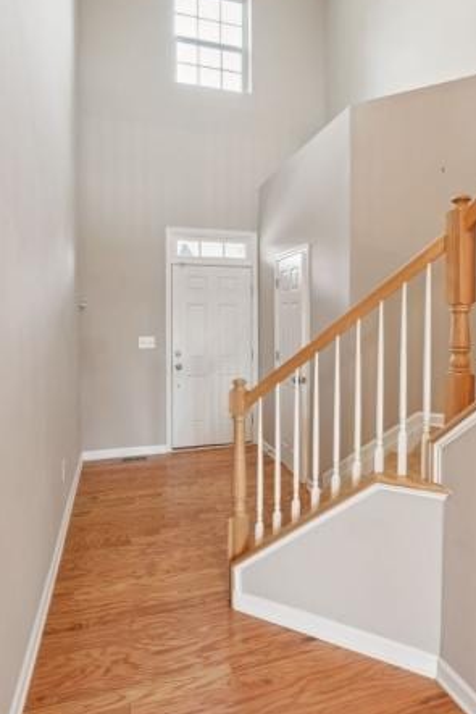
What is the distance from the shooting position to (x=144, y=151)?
4555 millimetres

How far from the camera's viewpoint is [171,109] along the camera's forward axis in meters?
4.59

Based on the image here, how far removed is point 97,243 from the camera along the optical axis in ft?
15.0

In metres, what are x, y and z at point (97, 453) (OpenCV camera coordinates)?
(-1.42, 0.95, 4.78)

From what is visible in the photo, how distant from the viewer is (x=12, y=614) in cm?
175

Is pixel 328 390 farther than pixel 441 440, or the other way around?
pixel 328 390

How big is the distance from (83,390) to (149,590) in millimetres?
2515

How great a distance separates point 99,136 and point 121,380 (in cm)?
253

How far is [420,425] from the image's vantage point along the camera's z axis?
2922mm

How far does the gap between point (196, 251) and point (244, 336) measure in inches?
43.6

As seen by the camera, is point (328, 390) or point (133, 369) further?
point (133, 369)

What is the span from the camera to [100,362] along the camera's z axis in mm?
4724

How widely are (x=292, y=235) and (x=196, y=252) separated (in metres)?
1.30

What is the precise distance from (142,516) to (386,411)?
196 cm

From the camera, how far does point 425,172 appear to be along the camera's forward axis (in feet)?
9.33

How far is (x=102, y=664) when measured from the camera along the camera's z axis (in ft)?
6.99

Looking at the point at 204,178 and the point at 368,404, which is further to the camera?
the point at 204,178

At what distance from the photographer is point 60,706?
1925 mm

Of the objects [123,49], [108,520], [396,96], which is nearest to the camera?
[396,96]

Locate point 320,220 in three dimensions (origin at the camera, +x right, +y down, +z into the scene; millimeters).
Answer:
(667, -1111, 3441)

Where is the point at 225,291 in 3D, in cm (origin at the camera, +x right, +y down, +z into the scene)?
(-14, -76, 496)

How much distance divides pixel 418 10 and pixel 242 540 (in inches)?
166

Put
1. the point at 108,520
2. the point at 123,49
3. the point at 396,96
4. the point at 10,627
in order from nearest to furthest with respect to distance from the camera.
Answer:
the point at 10,627 < the point at 396,96 < the point at 108,520 < the point at 123,49
